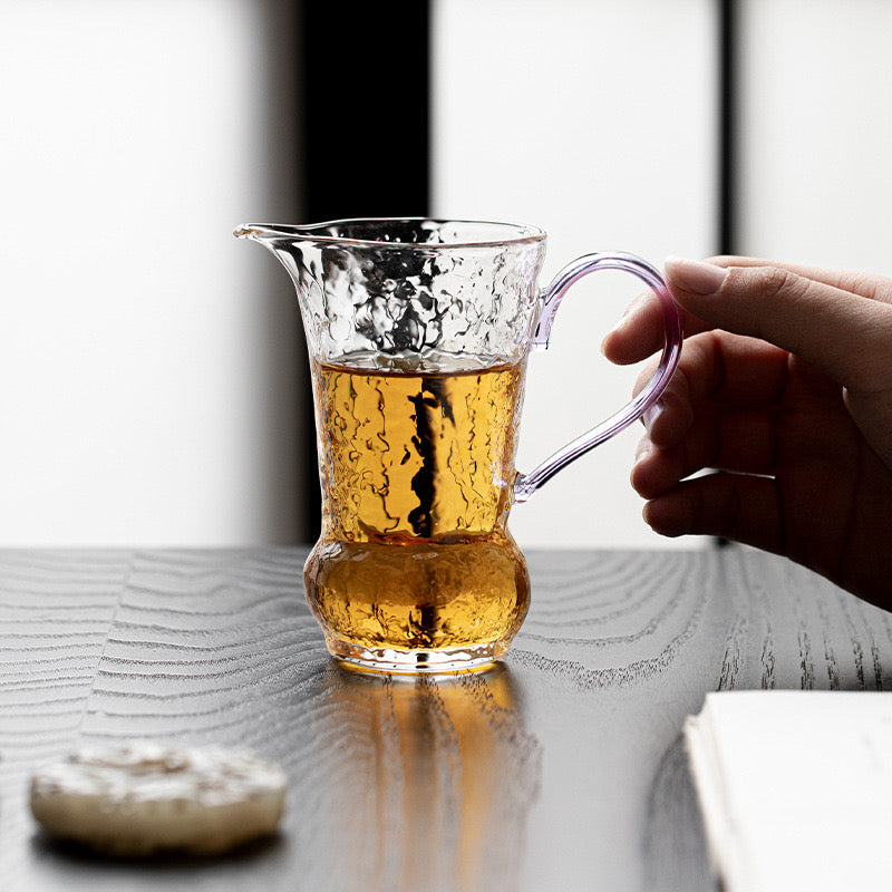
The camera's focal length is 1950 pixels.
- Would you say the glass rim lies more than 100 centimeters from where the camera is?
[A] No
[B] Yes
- A
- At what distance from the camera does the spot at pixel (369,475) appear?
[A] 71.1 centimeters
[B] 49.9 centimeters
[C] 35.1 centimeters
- B
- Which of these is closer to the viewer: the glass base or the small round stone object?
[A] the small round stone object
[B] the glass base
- A
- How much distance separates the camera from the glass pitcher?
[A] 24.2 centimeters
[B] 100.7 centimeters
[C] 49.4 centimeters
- C
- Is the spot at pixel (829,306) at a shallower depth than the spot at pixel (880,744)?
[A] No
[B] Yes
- A
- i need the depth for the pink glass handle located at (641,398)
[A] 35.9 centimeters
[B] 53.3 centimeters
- B
